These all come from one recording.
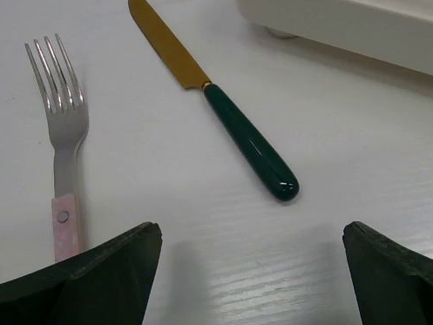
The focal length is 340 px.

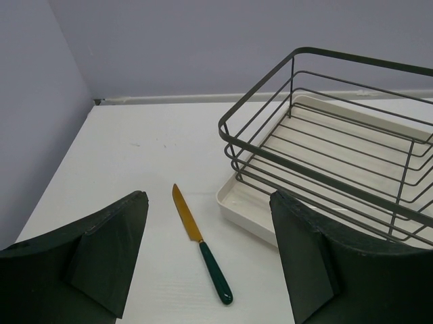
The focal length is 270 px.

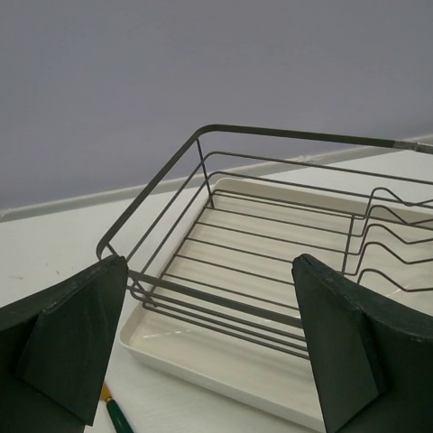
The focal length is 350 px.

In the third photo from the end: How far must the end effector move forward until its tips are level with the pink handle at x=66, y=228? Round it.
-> 0.01 metres
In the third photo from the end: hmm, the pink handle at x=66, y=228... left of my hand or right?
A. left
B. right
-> A.
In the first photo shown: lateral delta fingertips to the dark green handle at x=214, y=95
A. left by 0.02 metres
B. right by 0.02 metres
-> A.
